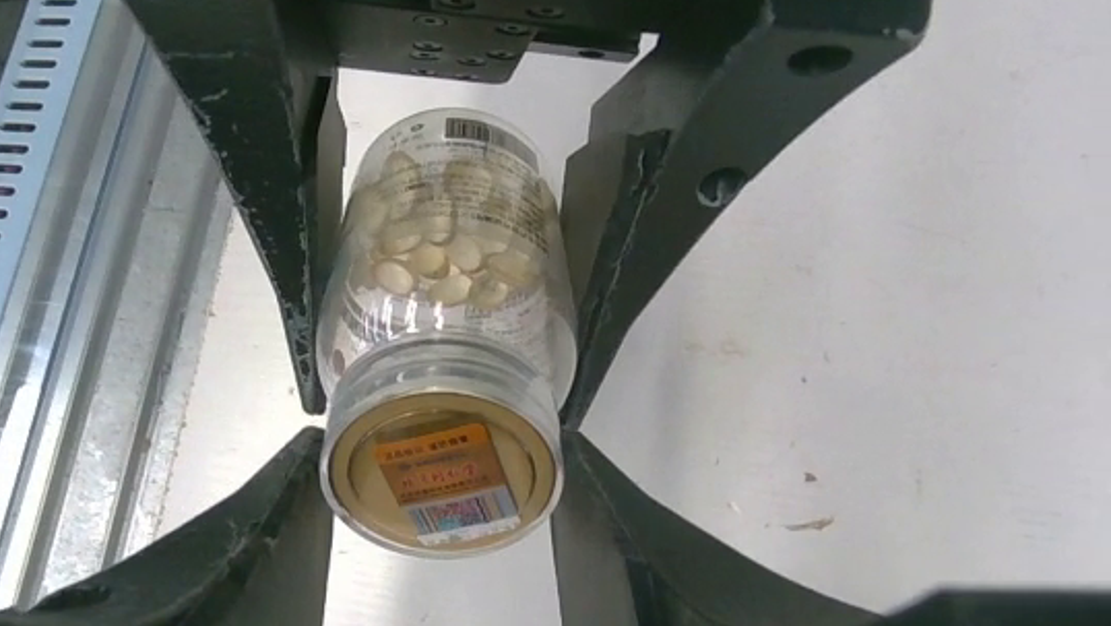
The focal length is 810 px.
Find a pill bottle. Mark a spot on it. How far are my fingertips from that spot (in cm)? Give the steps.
Where the fingertips would meet: pixel (445, 450), depth: about 14.9 cm
Pill bottle: pixel (447, 308), depth: about 13.8 cm
Ahead = object depth - fingertip depth = 13.8 - 14.9 = -1.1 cm
Right of the fingertips: about 0.0 cm
Down from the fingertips: about -2.5 cm
Straight-line distance = sqrt(ahead^2 + right^2 + down^2) = sqrt((-1.1)^2 + 0.0^2 + (-2.5)^2) = 2.7 cm
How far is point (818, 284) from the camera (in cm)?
29.9
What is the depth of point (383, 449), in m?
0.13
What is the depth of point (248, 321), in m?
0.32
